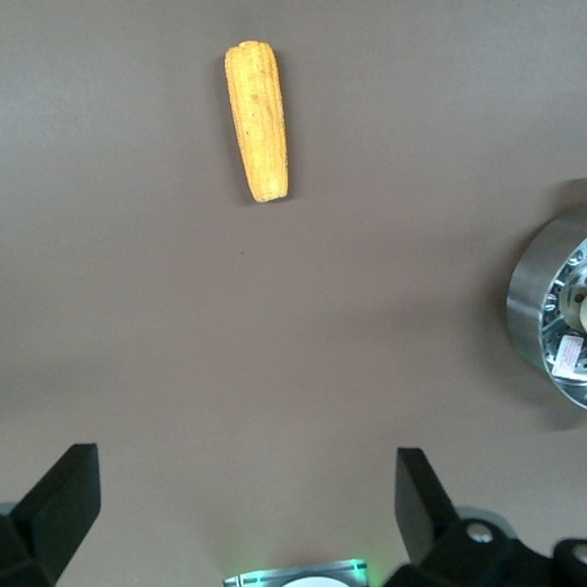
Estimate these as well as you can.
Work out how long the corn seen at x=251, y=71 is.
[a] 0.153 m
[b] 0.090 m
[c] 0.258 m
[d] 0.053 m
a
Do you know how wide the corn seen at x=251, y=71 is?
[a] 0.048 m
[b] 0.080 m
a
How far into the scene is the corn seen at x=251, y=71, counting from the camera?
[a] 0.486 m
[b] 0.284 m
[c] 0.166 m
a
